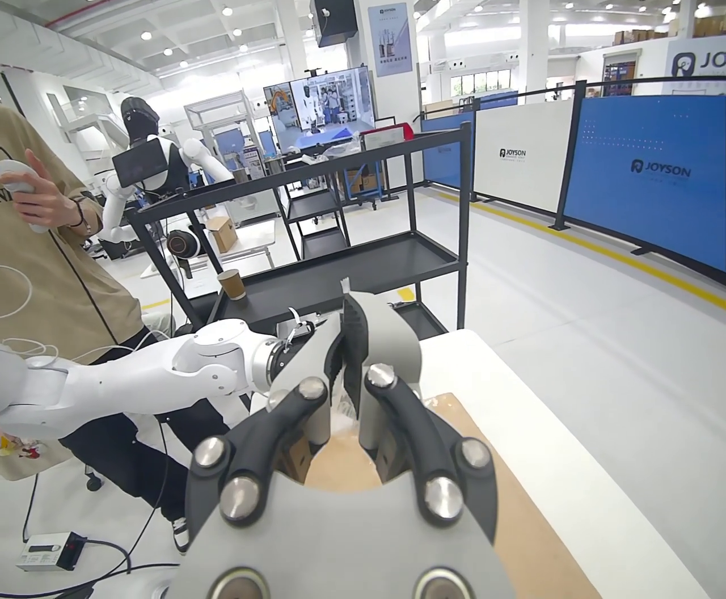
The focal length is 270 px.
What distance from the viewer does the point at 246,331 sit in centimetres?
39.8

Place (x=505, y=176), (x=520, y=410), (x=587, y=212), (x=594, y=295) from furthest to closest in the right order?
(x=505, y=176), (x=587, y=212), (x=594, y=295), (x=520, y=410)

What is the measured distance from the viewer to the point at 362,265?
0.892m

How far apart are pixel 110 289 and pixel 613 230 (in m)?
2.807

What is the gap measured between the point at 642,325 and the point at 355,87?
3.450 m

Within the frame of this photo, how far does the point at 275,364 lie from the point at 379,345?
0.307 meters

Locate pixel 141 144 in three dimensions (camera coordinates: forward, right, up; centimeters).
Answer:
(120.0, -96.8, 69.5)

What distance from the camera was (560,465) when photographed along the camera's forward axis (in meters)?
0.417

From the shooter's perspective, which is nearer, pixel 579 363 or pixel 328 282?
pixel 328 282

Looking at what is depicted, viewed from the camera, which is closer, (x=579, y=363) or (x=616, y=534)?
(x=616, y=534)

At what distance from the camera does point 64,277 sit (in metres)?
0.560

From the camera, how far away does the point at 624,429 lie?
95.1 centimetres

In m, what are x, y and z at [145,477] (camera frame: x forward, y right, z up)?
(0.798, -0.626, -0.541)

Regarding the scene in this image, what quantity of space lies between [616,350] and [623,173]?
130.5 centimetres

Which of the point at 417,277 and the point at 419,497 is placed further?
the point at 417,277

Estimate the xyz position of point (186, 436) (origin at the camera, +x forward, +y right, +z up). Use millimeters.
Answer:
(887, -544, -455)

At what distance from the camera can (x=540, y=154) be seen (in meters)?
2.209

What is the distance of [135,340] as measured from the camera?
26.40 inches

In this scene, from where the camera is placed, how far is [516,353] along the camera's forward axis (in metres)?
1.326

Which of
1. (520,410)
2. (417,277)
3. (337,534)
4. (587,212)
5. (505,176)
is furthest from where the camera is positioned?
(505,176)

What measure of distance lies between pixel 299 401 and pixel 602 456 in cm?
131.9

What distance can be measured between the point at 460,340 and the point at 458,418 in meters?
0.356

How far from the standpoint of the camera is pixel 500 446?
1.519 ft
